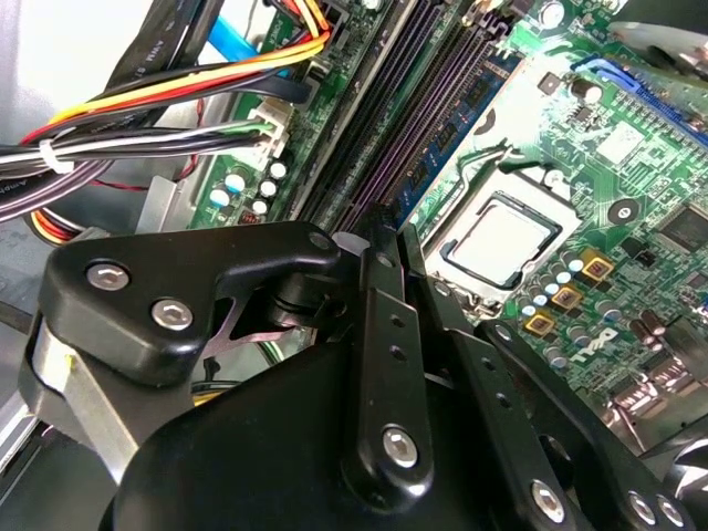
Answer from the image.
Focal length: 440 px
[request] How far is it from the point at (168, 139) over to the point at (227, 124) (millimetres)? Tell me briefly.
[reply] approx 19 millimetres
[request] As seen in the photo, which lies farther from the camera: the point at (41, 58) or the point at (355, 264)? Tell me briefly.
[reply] The point at (41, 58), I'd say.
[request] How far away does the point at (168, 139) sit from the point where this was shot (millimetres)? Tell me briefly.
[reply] About 121 millimetres.
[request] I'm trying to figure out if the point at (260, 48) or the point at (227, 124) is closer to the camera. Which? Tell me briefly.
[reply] The nearer one is the point at (227, 124).
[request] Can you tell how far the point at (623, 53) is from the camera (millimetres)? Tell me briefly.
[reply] Estimated at 146 millimetres.
